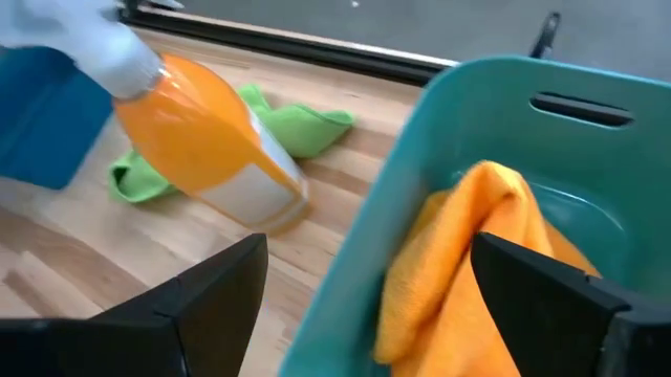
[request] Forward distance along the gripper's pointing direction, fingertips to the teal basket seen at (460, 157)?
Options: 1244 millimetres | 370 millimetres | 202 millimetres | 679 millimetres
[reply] 202 millimetres
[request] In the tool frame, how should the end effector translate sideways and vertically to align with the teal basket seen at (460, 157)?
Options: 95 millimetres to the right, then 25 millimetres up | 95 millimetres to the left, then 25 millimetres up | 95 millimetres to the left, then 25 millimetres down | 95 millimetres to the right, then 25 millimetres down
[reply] 95 millimetres to the right, then 25 millimetres down
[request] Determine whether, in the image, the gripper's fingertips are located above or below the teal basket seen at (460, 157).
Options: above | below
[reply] below
